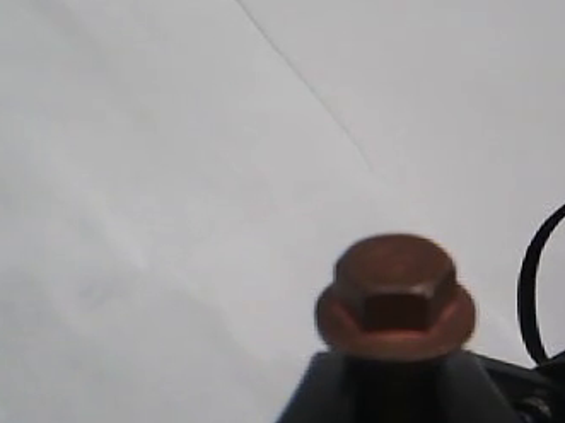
Query: How wide is the bolt seen at 396,304, for grasping purposes in mm?
Result: 19 mm
Query: How far is the bolt seen at 396,304 from me, looking through this camera in mm?
Result: 99 mm
